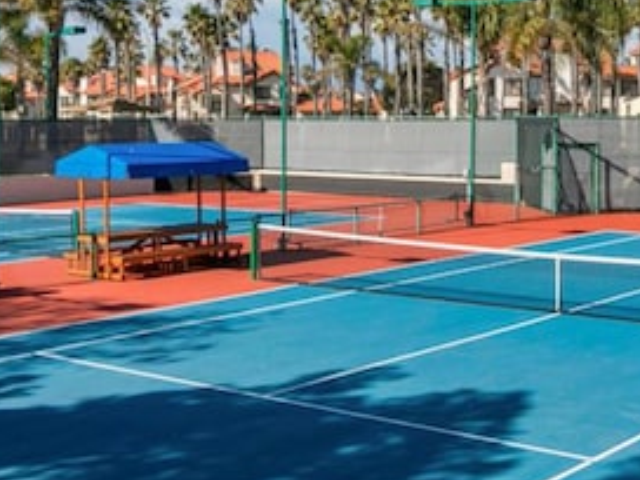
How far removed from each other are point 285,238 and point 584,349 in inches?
520

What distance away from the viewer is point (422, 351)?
15.2 meters

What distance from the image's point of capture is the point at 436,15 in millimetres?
73667

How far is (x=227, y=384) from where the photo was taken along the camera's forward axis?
13.7m

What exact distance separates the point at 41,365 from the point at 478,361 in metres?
5.53

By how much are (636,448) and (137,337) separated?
27.3 feet

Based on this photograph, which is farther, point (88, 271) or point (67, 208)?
point (67, 208)

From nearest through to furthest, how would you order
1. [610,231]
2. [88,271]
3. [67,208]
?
[88,271] < [610,231] < [67,208]

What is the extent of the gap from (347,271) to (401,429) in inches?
457

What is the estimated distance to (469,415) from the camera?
1195 cm

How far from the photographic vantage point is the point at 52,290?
2134 cm

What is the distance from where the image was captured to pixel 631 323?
55.4ft

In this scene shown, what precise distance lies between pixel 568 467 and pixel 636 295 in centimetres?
1007

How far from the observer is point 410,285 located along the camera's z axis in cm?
2119

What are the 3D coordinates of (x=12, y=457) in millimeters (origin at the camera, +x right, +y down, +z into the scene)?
(-2795, 1989, 10925)

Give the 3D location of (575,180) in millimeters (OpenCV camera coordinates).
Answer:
(7935, -1863, 35156)

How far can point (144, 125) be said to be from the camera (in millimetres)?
48840

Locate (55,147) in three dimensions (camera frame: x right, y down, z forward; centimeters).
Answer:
(-1004, -358, 4493)

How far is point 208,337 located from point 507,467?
7.32 meters

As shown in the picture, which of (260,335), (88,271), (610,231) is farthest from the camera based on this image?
(610,231)

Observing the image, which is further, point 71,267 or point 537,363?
point 71,267

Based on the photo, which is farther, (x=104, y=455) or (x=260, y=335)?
(x=260, y=335)

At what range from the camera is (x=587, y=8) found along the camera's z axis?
48.9m
